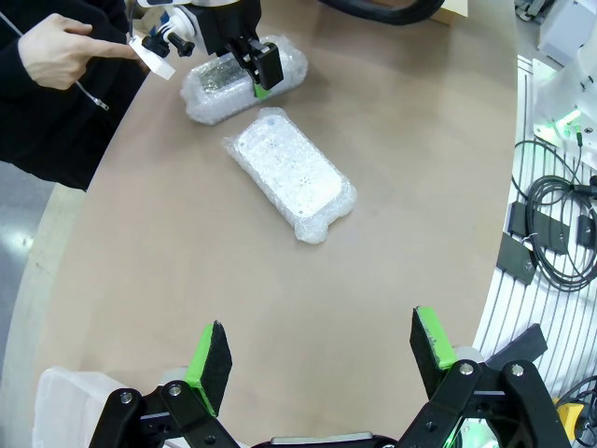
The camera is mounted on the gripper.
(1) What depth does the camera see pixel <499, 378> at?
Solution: 0.089 metres
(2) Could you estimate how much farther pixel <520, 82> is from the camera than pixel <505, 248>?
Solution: 0.081 metres
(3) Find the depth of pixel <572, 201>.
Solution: 0.544 metres
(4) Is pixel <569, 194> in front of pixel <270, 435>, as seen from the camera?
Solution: No
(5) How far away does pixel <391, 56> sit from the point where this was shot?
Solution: 0.470 metres
